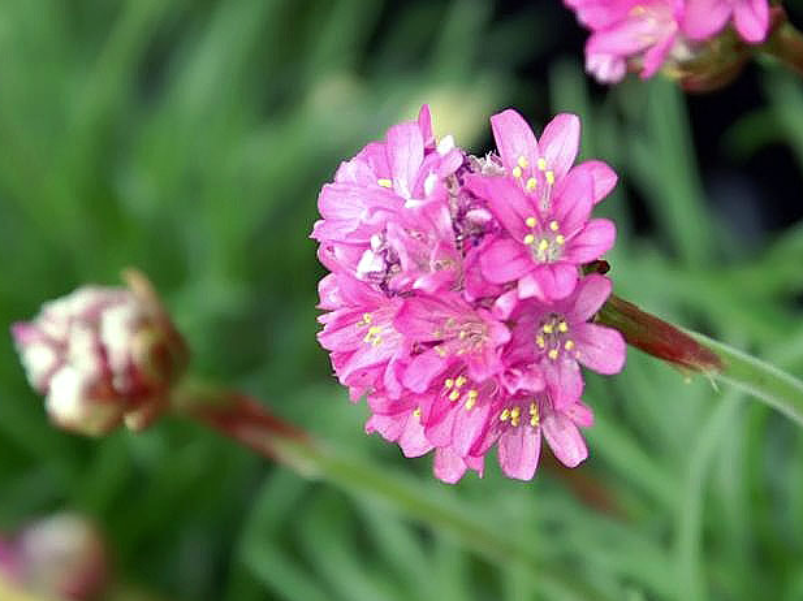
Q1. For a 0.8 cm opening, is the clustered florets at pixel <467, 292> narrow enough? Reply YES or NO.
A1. NO

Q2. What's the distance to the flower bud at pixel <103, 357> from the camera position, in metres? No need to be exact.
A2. The flower bud at pixel <103, 357> sits about 0.15 m away.

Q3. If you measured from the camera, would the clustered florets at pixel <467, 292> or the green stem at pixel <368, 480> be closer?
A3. That would be the clustered florets.

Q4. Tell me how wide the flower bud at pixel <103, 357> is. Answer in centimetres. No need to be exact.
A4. It's about 1 cm across.

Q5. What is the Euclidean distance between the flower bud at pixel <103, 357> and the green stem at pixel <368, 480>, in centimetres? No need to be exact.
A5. Just about 2 cm.

